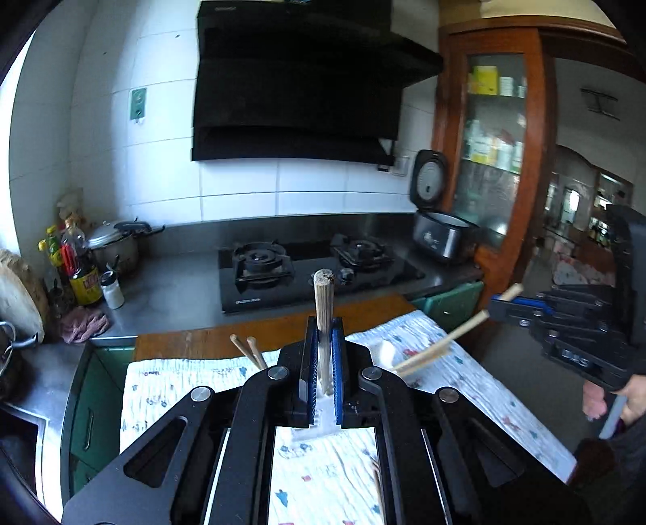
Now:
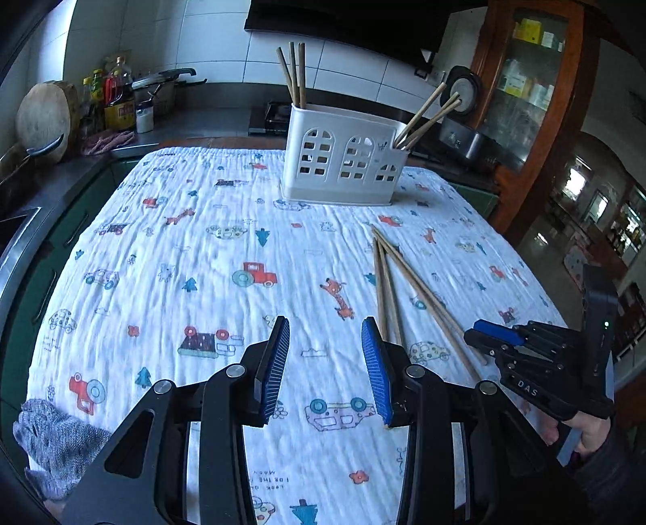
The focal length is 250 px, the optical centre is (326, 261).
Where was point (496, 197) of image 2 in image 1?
[481, 283]
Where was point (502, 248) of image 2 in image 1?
[493, 398]
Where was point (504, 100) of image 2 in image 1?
[472, 169]
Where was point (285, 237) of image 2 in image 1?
[300, 493]
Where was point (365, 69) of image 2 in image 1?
[326, 180]
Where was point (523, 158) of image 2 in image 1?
[501, 231]
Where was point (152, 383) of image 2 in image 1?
out of view
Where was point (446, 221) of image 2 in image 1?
hidden
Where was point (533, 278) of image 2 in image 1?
[524, 411]
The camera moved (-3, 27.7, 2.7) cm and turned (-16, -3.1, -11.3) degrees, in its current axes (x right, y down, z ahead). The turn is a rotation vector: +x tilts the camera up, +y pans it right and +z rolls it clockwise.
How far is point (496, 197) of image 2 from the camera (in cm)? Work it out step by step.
Match in image 1: (481, 283)
Lens distortion: too large to triangulate
Depth by eye ≈ 94.1 cm
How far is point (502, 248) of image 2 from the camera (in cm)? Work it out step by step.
Match in image 1: (493, 398)
Lens distortion: too large to triangulate
Depth by eye ≈ 42.3 cm
